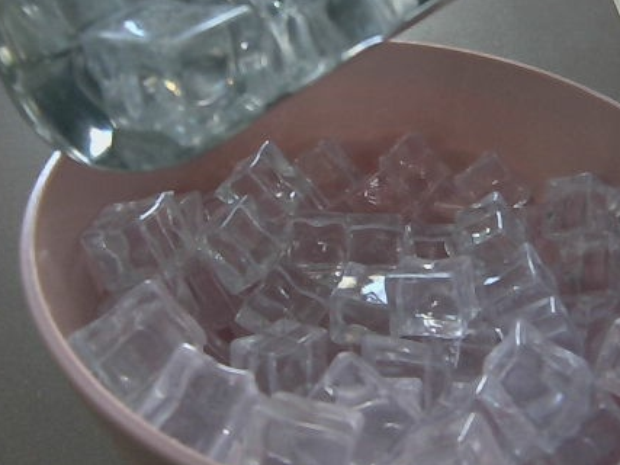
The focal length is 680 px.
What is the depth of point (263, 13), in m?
0.161
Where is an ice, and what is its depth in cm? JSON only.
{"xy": [125, 346], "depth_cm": 17.1}
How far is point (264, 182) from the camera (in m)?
0.250
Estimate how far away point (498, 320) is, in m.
0.213
